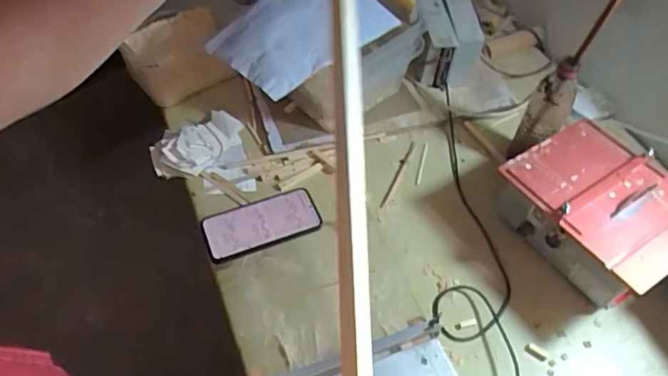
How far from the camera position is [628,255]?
67.5 cm

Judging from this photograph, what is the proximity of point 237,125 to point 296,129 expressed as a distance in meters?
0.12

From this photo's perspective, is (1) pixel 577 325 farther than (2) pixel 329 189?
No

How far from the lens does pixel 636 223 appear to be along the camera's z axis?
704mm

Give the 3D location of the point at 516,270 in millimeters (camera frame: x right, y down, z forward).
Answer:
(293, 134, 820)

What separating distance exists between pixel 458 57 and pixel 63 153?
4.252ft

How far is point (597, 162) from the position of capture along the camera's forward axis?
76.2 cm

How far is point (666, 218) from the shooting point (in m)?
0.70

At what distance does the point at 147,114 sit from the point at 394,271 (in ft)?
3.12

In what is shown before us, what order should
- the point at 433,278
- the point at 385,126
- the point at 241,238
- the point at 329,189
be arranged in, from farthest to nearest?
the point at 385,126, the point at 329,189, the point at 433,278, the point at 241,238

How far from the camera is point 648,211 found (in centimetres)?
71.4

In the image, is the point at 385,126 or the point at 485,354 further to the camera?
the point at 385,126

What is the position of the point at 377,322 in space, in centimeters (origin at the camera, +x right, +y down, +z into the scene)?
(6.5, 20.5, 76.7)

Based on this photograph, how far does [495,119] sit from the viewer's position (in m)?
1.02

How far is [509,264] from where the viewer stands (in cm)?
82.8

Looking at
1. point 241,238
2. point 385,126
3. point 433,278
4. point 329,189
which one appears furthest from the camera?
point 385,126

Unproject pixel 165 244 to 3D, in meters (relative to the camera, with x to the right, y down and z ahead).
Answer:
(-0.563, 0.189, 1.667)

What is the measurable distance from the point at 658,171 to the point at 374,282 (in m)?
0.45

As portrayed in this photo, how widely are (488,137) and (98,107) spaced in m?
1.14

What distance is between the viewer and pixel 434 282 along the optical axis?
810mm

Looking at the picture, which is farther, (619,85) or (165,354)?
(165,354)

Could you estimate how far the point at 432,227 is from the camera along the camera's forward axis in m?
0.88

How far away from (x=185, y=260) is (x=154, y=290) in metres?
0.18
